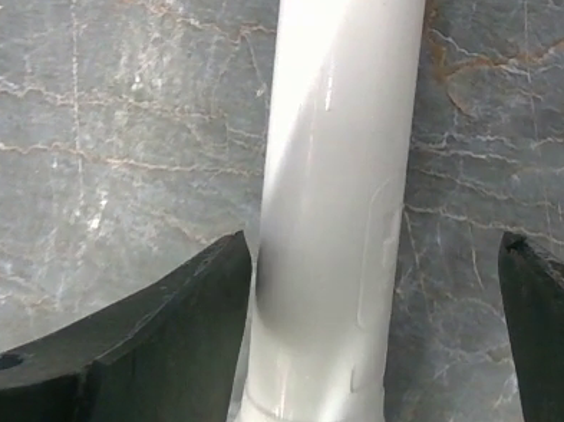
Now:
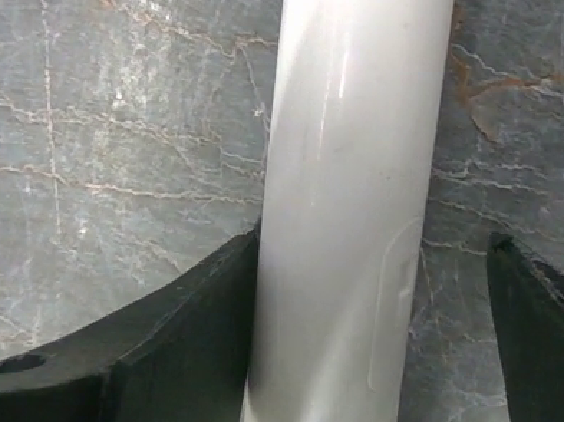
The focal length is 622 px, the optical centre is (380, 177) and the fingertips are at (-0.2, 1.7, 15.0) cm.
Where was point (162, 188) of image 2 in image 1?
[175, 162]
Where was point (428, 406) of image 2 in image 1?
[416, 363]
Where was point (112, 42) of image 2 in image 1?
[132, 31]
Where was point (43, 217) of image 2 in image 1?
[68, 190]
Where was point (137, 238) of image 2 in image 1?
[151, 209]
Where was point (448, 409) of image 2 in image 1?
[434, 365]
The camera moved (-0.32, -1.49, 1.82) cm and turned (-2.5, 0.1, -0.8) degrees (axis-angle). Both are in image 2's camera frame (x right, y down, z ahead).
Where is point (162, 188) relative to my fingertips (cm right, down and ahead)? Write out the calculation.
In image 1: (175, 162)
Lens distortion: small
With the camera's turn undone = (175, 162) rotated by (2.5, -0.1, 0.8) degrees = (174, 132)
Disparity in y = 132 - 188 = -56 px
Pixels from centre = 132 - 177 = -45 px
Depth = (focal length × move down - pixels from centre × move ahead) / disparity = (622 × (-1.49) - (-45) × 1.82) / (-56) = (-926.78 - (-81.9)) / (-56) = -844.88 / (-56) = 15.1 cm
Right of the camera = (x - centre x) × depth / focal length = (162 - 380) × 15.1 / 622 = -5.3 cm
Down from the camera = (y - centre y) × depth / focal length = (188 - 177) × 15.1 / 622 = 0.3 cm
Offset = (right, down, depth) - fingertips = (-5.3, 0.3, 15.1) - (-0.2, 1.7, 15.0) = (-5.1, -1.4, 0.1) cm
If I closed now, would that point be between the fingertips? no
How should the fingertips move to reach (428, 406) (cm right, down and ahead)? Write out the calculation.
In image 1: (416, 363)
Lens distortion: small
With the camera's turn undone = (416, 363) rotated by (2.5, -0.1, 0.8) degrees = (412, 334)
Disparity in y = 334 - 406 = -72 px
Pixels from centre = 334 - 177 = 157 px
Depth = (focal length × move down - pixels from centre × move ahead) / disparity = (622 × (-1.49) - 157 × 1.82) / (-72) = (-926.78 - 285.74) / (-72) = -1212.52 / (-72) = 16.8 cm
Right of the camera = (x - centre x) × depth / focal length = (428 - 380) × 16.8 / 622 = 1.3 cm
Down from the camera = (y - centre y) × depth / focal length = (406 - 177) × 16.8 / 622 = 6.2 cm
Offset = (right, down, depth) - fingertips = (1.3, 6.2, 16.8) - (-0.2, 1.7, 15.0) = (1.5, 4.5, 1.8) cm
If I closed now, would that point be between the fingertips? no
